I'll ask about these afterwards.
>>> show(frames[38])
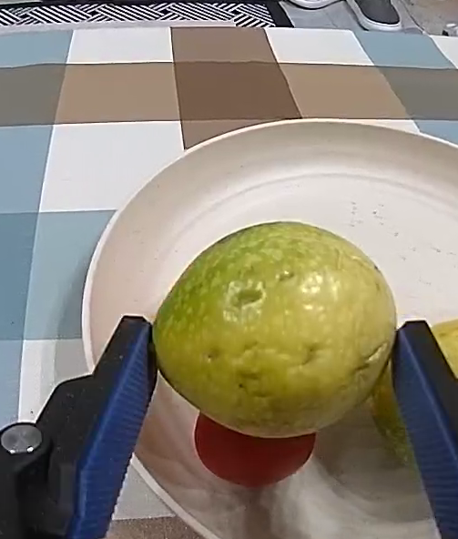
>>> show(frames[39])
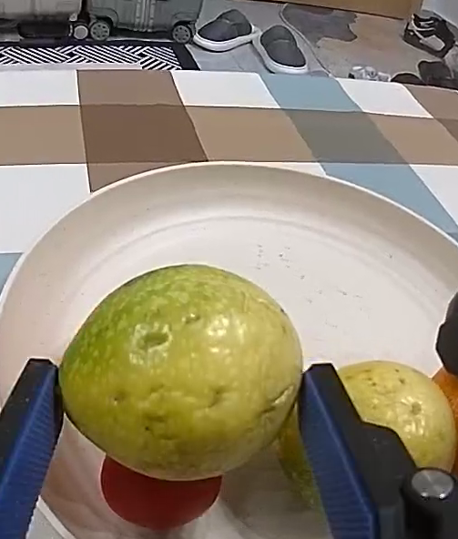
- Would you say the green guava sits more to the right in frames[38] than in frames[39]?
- Yes.
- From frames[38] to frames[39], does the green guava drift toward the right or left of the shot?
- Left.
